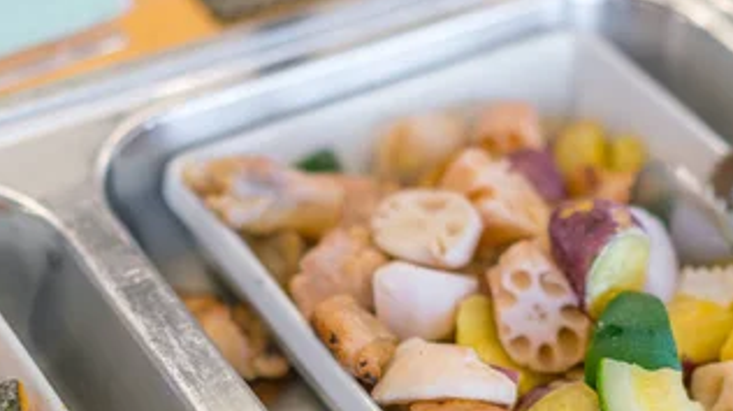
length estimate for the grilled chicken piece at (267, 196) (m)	0.05
